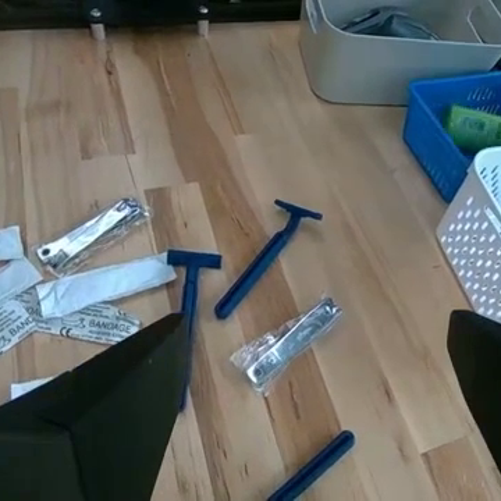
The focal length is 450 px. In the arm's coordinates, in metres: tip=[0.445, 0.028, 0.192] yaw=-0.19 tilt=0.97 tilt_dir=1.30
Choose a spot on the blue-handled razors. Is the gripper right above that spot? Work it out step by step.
Blue-handled razors: at (189, 301)
Spot straight below the gripper: (265, 469)
Error right in the picture ≈ -0.056 m
Error up in the picture ≈ 0.102 m
Picture right, in the arm's axes = (cos(yaw), sin(yaw)) = (cos(-0.19), sin(-0.19)) = (0.982, -0.189)
Picture up, in the arm's axes = (-sin(yaw), cos(yaw)) = (0.189, 0.982)
Move = error right * picture right + error up * picture up = -0.056 * (0.982, -0.189) + 0.102 * (0.189, 0.982) = (-0.036, 0.111) m
New position = tip + move = (0.445, 0.028) + (-0.036, 0.111) = (0.409, 0.139) m
Length of the move = sqrt((-0.036)^2 + 0.111^2) = 0.117 m
Lined up (within 0.02 m)? 0.117 >= 0.02, so no
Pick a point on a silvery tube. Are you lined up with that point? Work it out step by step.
Silvery tube: at (284, 341)
Spot straight below the gripper: (265, 469)
Error right in the picture ≈ 0.010 m
Error up in the picture ≈ 0.078 m
Picture right, in the arm's axes = (cos(yaw), sin(yaw)) = (cos(-0.19), sin(-0.19)) = (0.982, -0.189)
Picture up, in the arm's axes = (-sin(yaw), cos(yaw)) = (0.189, 0.982)
Move = error right * picture right + error up * picture up = 0.010 * (0.982, -0.189) + 0.078 * (0.189, 0.982) = (0.025, 0.075) m
New position = tip + move = (0.445, 0.028) + (0.025, 0.075) = (0.470, 0.103) m
Length of the move = sqrt(0.025^2 + 0.075^2) = 0.079 m
Lined up (within 0.02 m)? 0.079 >= 0.02, so no
